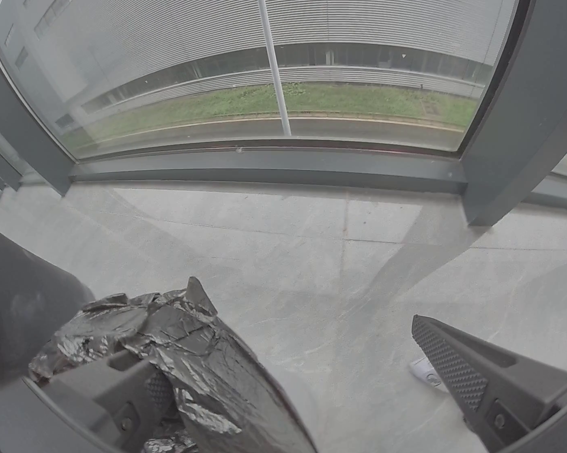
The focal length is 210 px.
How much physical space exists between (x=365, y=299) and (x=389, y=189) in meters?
0.227

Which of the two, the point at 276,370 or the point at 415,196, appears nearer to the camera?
the point at 276,370

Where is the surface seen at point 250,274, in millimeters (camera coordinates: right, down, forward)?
(-62, 87, 383)

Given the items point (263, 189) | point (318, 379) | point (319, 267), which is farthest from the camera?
point (263, 189)

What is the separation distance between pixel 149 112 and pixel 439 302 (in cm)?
74.1

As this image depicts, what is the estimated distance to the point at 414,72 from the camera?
0.820 ft

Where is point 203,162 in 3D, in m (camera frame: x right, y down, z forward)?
(-0.196, -0.151, 0.487)

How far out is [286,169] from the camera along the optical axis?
1.389 ft

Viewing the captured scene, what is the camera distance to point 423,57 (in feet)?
0.736

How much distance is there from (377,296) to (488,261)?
0.237 meters

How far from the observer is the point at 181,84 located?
1.199 feet

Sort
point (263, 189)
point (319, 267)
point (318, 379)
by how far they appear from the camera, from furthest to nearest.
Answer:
1. point (263, 189)
2. point (319, 267)
3. point (318, 379)

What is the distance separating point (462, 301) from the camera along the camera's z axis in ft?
0.902

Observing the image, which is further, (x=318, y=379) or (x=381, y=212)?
(x=381, y=212)

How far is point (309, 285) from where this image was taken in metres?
0.351

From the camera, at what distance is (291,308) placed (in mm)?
341

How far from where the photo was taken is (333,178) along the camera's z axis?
41.3cm

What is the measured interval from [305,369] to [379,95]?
0.476 m

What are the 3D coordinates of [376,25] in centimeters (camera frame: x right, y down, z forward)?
(12.7, -29.1, 20.8)

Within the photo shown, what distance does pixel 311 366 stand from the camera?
0.962 feet

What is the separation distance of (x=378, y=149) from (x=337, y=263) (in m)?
0.252

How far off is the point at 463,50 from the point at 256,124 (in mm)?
414
